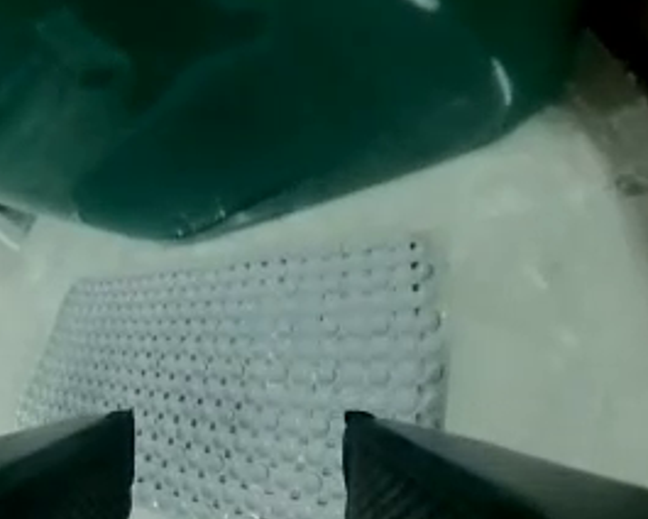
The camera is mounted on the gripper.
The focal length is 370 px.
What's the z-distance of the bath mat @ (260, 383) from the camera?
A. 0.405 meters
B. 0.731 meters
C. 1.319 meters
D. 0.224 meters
A.
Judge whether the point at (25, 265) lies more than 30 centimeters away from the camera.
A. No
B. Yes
B.
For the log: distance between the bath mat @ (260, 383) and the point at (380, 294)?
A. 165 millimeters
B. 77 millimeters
A.
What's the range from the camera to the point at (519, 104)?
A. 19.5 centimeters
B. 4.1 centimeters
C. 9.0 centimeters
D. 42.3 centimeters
D.
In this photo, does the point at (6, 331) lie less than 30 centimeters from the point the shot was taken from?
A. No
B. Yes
A.
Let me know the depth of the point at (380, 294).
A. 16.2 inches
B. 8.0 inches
A.
